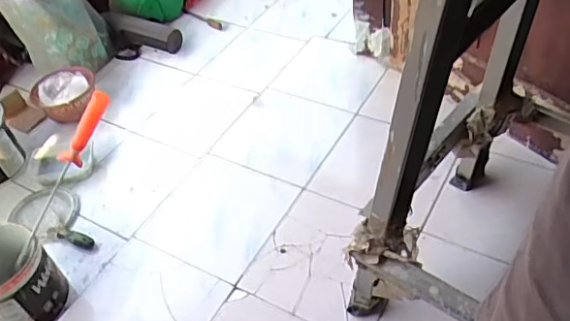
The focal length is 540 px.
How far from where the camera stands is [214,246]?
1.419 metres

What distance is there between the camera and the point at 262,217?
4.634 feet

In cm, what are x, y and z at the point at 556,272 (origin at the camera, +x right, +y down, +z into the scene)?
(11.6, 4.7, 23.2)

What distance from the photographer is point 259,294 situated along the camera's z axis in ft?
3.681

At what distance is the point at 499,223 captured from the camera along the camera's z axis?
116.8 centimetres

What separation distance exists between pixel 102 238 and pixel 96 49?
76.0cm

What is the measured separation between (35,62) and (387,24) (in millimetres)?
1204

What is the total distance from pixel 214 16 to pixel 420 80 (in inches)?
59.89

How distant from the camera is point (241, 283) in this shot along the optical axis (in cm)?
114.0

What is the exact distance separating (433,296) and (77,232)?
912mm

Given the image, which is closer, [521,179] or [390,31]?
[521,179]

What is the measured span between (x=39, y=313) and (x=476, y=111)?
3.232 feet

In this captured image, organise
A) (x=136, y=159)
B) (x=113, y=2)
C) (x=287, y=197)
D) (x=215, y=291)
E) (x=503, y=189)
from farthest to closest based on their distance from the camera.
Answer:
(x=113, y=2) > (x=136, y=159) > (x=287, y=197) > (x=503, y=189) > (x=215, y=291)

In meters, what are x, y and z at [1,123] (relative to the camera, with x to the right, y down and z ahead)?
(-0.794, -0.104, 1.536)

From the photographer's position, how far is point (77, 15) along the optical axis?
181.6cm

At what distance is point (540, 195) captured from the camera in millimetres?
1243

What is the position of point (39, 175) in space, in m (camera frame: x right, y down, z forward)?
(-0.696, 0.040, 1.556)

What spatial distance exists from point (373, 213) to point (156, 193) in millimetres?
751

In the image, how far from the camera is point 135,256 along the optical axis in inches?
49.56

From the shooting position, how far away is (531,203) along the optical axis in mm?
1200

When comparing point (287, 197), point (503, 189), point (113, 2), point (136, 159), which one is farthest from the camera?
point (113, 2)

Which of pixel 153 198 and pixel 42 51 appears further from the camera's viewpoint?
pixel 42 51

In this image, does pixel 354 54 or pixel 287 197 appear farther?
pixel 354 54
